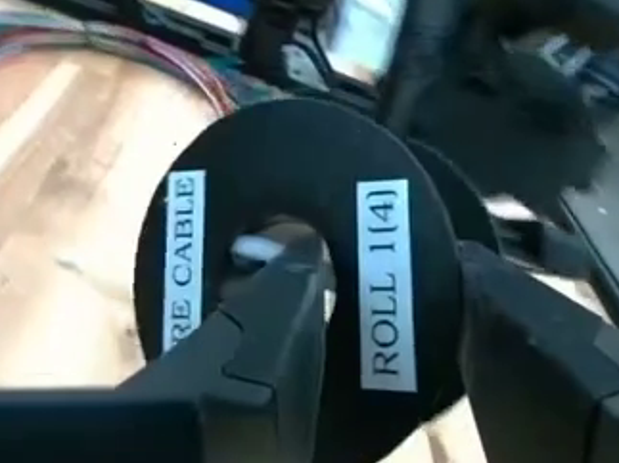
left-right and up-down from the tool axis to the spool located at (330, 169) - 0.011 m left / 0.016 m up.
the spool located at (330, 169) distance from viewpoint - 0.106 m.
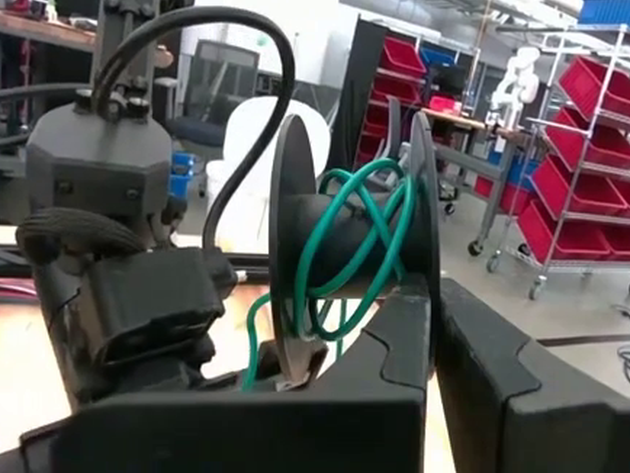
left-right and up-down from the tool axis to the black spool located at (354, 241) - 0.018 m left / 0.011 m up.
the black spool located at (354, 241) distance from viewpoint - 0.111 m.
